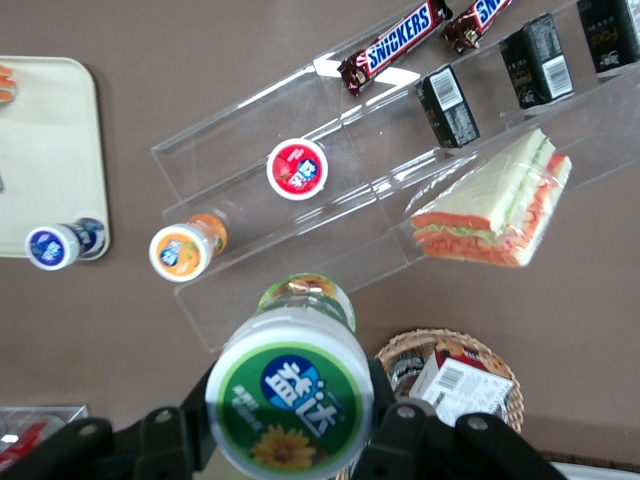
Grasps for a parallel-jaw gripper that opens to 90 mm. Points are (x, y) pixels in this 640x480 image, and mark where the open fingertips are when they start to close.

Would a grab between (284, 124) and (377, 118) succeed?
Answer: No

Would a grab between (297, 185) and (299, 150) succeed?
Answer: No

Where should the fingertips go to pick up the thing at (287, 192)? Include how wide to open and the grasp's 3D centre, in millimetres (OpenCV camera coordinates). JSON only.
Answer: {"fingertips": [[286, 130], [315, 204]], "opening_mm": 76, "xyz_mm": [-23, -71, 377]}

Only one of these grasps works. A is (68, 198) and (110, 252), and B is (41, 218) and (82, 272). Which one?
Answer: B

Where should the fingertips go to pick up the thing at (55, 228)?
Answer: [[52, 215], [78, 269]]

